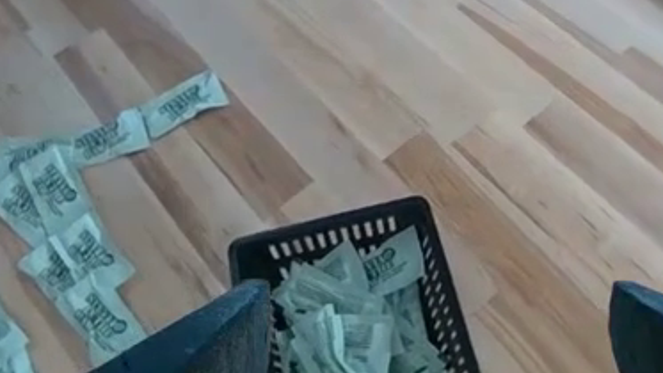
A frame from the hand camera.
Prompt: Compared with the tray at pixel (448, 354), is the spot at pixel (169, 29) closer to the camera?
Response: Nope.

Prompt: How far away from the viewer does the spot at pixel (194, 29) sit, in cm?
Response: I'd say 47.8 centimeters.

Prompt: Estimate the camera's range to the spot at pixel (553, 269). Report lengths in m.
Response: It's about 0.345 meters away.

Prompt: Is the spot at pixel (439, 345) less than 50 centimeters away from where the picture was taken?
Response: Yep.

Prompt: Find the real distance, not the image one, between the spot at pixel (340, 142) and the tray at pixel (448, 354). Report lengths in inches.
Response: Close to 6.9 inches.

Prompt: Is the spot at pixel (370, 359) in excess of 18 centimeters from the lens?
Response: Yep.

